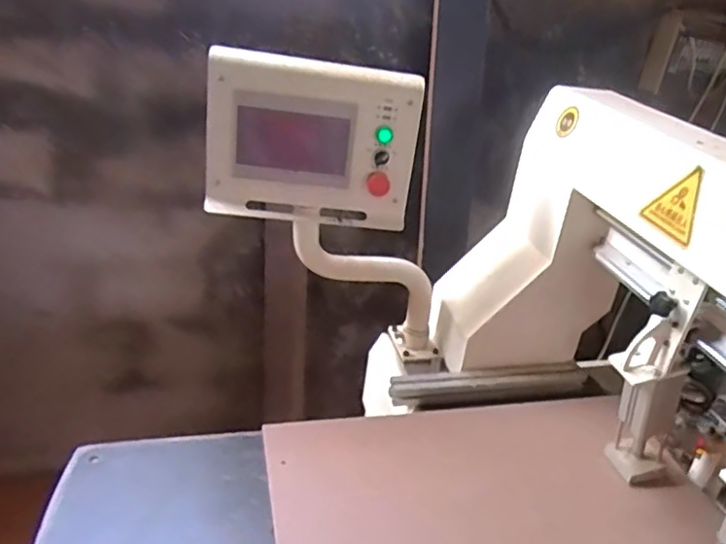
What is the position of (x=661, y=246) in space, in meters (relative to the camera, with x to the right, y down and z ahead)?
(0.421, -0.036, 0.830)

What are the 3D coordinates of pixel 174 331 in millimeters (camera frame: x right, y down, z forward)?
(-531, 169, 1732)

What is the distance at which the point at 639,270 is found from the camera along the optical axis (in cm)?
98.5

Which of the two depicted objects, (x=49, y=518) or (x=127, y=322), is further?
(x=127, y=322)

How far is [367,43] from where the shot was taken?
145.0cm

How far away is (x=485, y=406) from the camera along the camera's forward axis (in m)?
1.154

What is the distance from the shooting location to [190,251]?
1638mm

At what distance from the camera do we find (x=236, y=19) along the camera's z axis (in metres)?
1.396

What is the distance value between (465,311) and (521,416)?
9.07 inches

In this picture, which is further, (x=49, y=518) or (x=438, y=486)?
(x=438, y=486)

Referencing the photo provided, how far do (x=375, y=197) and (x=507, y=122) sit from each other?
663mm

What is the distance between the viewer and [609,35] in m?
1.563

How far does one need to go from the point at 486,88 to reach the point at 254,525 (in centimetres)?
115.4

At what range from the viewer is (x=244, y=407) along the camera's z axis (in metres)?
1.825

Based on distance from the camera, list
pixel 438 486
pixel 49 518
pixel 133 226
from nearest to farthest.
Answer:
1. pixel 49 518
2. pixel 438 486
3. pixel 133 226

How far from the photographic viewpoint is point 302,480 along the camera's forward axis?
0.923 metres

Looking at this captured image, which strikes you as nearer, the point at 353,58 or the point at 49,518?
the point at 49,518

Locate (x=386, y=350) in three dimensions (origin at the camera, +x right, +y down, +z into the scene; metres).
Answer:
(0.051, 0.169, 1.305)

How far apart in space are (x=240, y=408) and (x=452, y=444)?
3.107 ft

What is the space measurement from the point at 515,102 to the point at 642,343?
0.861 metres

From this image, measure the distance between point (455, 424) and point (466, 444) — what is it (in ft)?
0.175

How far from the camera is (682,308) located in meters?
0.821

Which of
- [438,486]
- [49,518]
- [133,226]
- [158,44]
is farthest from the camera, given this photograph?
[133,226]
